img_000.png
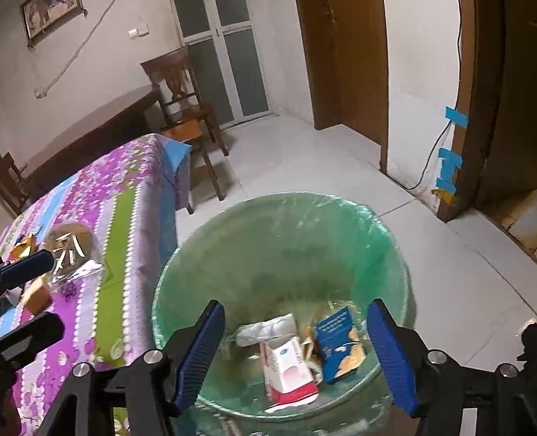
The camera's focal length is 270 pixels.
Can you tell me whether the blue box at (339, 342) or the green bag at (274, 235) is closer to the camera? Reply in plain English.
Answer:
Of the blue box at (339, 342) and the green bag at (274, 235), nearest the camera position is the blue box.
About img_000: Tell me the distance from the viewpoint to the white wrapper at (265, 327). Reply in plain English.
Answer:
The range from the camera to the white wrapper at (265, 327) is 34.7cm.
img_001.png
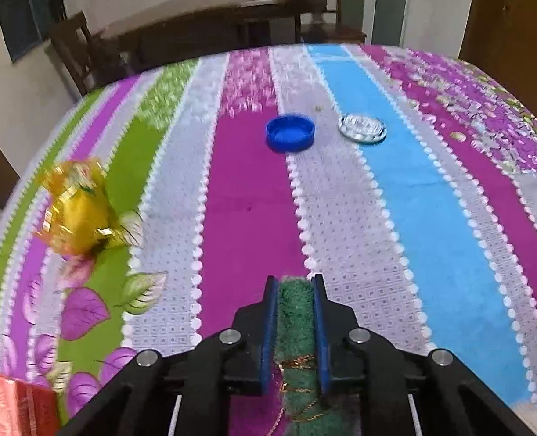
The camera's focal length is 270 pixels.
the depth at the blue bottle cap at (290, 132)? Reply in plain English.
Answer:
The distance between the camera and the blue bottle cap at (290, 132) comes out to 21.3cm.
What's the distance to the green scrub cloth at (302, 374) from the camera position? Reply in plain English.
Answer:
The camera sees the green scrub cloth at (302, 374) at a depth of 8.9cm.
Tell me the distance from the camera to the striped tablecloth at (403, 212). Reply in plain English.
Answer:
Measured from the camera, the striped tablecloth at (403, 212) is 16.1cm away.
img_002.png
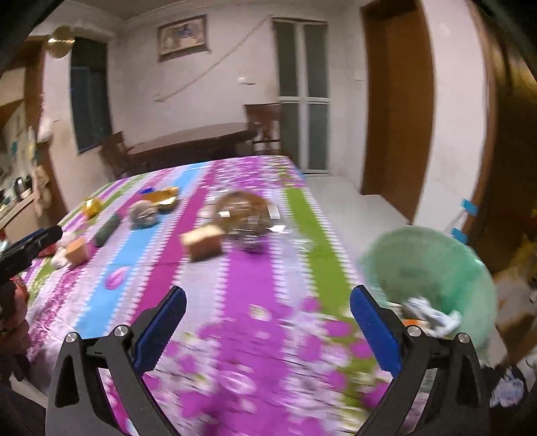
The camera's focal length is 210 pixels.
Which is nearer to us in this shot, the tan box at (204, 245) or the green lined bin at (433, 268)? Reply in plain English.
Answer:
Between the tan box at (204, 245) and the green lined bin at (433, 268), the lens is nearest to the tan box.
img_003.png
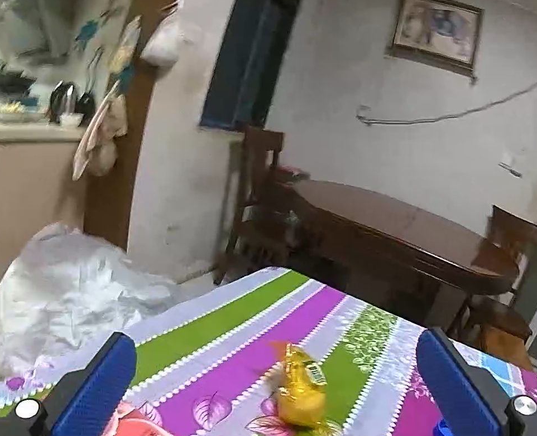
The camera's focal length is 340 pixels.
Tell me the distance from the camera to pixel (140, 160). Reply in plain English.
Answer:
Pixel (140, 160) appears at a camera distance of 141.3cm.
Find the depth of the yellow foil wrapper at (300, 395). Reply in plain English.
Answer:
The distance from the camera to the yellow foil wrapper at (300, 395) is 28.7cm.
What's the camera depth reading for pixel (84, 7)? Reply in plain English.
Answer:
Seen from the camera, pixel (84, 7) lies at a depth of 151.8cm.
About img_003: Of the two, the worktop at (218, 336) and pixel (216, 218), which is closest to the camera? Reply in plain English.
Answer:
Out of the worktop at (218, 336) and pixel (216, 218), closest to the camera is the worktop at (218, 336).
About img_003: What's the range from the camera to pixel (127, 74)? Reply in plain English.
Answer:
Looking through the camera, pixel (127, 74) is about 131.8cm away.
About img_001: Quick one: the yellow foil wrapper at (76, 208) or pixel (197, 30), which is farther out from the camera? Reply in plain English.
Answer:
Of pixel (197, 30) and the yellow foil wrapper at (76, 208), the one farther from the camera is pixel (197, 30).
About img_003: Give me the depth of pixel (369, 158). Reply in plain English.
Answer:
From where the picture was taken, pixel (369, 158) is about 227.0cm away.
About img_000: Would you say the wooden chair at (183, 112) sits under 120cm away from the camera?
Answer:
no
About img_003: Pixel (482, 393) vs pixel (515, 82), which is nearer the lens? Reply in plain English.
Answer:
Of pixel (482, 393) and pixel (515, 82), the lower depth value goes to pixel (482, 393).
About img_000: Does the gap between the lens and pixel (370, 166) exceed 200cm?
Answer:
no
